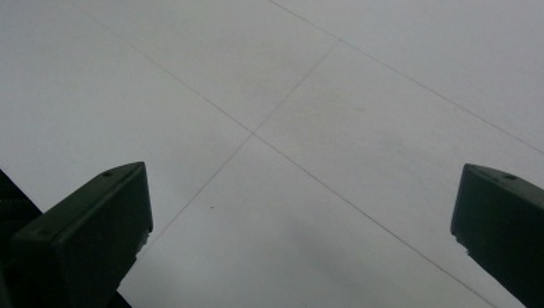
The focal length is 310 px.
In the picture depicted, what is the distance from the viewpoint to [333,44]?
0.688ft

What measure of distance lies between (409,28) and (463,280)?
6.43 inches

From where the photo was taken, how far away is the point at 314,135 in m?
0.183

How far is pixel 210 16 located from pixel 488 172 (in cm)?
20.6

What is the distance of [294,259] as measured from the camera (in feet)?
0.508

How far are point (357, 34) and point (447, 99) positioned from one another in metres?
0.074

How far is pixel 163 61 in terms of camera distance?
0.208 m

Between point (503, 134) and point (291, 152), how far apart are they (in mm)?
126

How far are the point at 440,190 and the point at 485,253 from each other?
4.03 inches

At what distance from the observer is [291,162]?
176mm

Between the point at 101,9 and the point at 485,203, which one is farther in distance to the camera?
the point at 101,9

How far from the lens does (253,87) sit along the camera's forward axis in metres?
0.197

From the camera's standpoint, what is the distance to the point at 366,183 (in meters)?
0.170

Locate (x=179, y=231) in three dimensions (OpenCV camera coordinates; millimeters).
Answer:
(-49, 41, 162)

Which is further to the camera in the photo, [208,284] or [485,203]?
[208,284]

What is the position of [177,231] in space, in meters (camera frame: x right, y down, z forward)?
(-0.050, 0.041, 0.162)

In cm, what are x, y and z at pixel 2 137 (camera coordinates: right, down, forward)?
(-16.6, -1.0, 18.7)

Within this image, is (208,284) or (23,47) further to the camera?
(23,47)

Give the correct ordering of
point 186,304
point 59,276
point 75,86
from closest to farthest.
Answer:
1. point 59,276
2. point 186,304
3. point 75,86

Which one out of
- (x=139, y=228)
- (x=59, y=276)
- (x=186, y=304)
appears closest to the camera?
(x=59, y=276)

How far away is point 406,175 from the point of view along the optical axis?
0.171m

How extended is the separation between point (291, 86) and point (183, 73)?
2.85 inches

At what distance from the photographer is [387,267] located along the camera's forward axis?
0.152 metres
